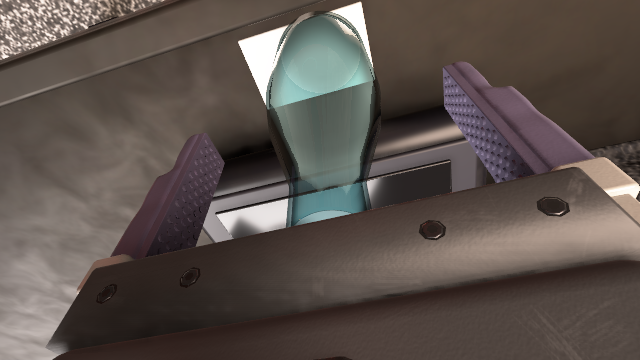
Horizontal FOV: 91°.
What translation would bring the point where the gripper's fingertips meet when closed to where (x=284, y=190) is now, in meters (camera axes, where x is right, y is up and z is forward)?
(-0.029, -0.037, 0.100)

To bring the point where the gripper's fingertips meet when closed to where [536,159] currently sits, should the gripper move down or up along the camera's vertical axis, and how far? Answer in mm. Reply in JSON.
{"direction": "down", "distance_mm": 23}

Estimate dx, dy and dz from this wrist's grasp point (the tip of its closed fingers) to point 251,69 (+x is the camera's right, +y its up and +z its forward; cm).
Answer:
(-5.1, 5.1, 7.9)

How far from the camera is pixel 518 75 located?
237 mm

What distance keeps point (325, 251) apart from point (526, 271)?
1.33 inches

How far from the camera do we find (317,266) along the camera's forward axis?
60 millimetres

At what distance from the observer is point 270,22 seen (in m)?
0.211

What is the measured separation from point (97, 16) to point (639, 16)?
1.137m

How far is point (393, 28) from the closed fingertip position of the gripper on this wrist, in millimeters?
109

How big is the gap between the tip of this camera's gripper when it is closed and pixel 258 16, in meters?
0.093

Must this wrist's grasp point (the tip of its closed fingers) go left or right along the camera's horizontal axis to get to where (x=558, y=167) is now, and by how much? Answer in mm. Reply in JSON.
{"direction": "right", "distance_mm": 56}

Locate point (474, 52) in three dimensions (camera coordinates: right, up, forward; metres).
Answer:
(0.110, 0.091, 0.226)

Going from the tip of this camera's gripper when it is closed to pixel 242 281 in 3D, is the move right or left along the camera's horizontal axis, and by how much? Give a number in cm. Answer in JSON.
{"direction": "left", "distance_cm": 1.7}

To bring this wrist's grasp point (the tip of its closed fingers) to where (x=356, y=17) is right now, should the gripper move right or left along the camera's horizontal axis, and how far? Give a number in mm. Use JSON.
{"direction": "right", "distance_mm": 23}

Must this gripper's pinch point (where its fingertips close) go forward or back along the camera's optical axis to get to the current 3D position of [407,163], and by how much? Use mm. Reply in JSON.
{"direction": "forward", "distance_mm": 84}

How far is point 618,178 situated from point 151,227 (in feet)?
0.422

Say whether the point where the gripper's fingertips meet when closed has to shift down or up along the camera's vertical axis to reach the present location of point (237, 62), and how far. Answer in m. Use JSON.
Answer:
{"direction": "up", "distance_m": 0.056}

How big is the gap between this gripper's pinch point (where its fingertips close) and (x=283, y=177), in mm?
107

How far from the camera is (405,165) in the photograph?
236 mm

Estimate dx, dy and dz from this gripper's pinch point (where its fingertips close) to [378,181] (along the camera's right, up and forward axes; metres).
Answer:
(0.043, -0.030, 0.091)
